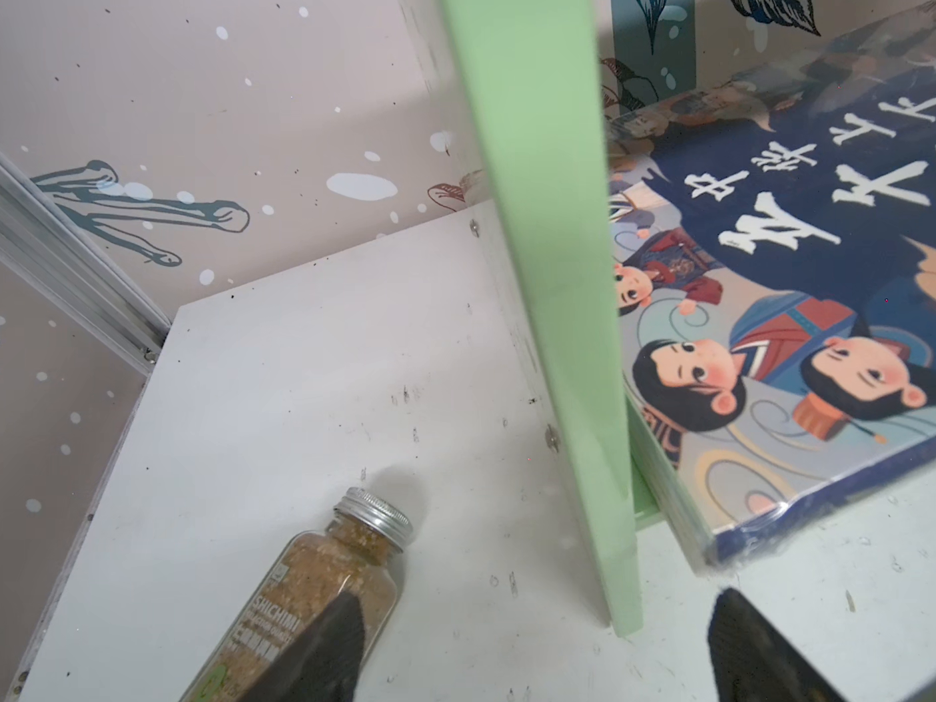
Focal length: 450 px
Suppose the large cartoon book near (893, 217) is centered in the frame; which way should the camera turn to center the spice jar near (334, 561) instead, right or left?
Left
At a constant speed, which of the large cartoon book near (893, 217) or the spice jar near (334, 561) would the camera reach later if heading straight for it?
The spice jar
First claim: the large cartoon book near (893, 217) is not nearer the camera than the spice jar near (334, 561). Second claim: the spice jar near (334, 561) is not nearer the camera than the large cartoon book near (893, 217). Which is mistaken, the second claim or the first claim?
The first claim
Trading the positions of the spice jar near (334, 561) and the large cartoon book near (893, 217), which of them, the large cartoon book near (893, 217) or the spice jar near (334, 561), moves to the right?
The spice jar
